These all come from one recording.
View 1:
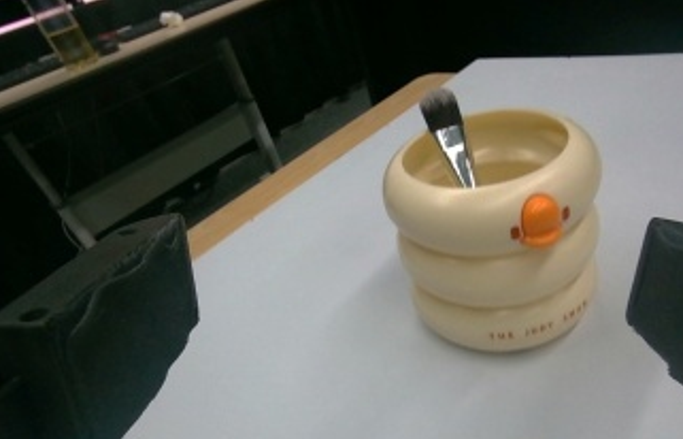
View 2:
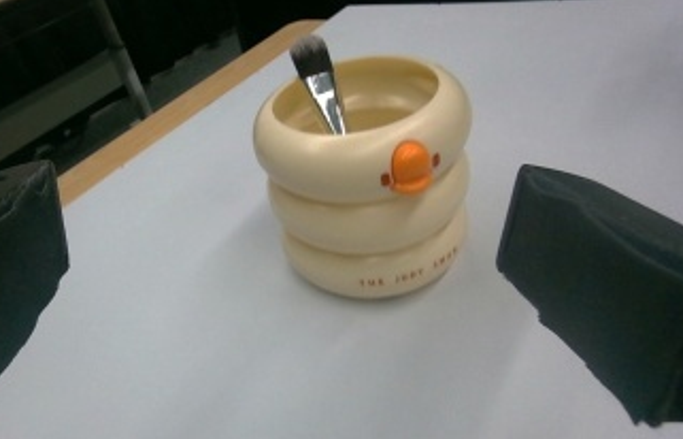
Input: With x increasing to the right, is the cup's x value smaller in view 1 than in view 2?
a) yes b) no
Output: b)
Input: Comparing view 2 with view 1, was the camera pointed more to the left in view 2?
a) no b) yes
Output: a)
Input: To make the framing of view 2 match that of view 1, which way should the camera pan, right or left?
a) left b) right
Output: a)
